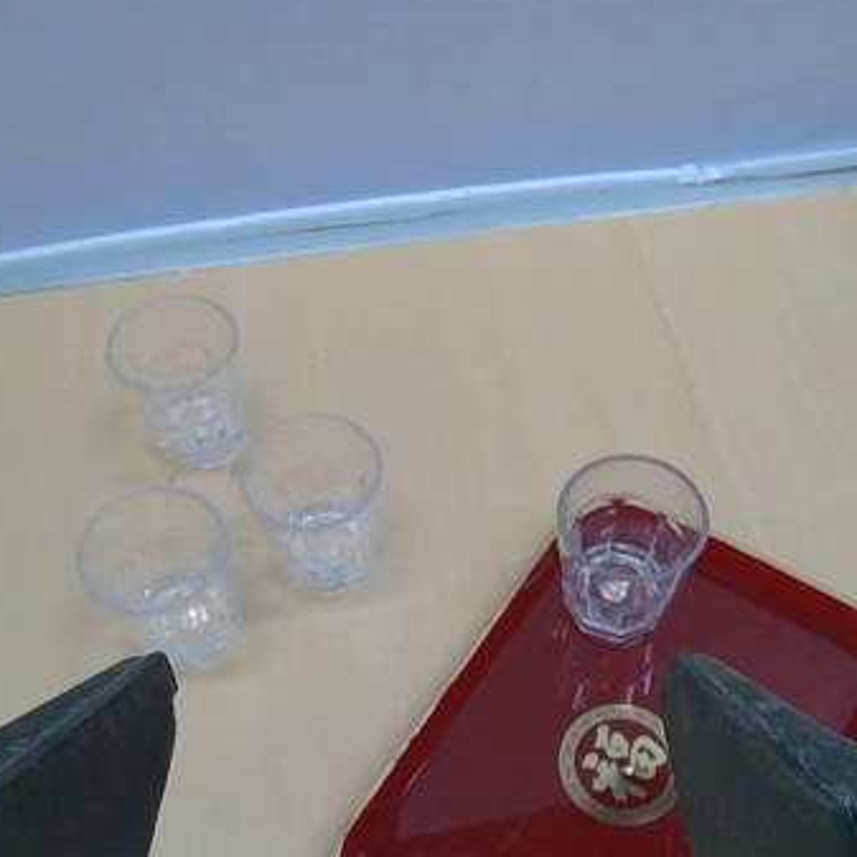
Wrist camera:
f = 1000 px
If someone crossed the gold emblem over to the gripper's opposite side, would it move left or right as seen by the camera? Format: JSON
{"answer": "left"}
If the gold emblem were slid straight up to the top edge of the photo, would it still be in the right half? Format: JSON
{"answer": "yes"}
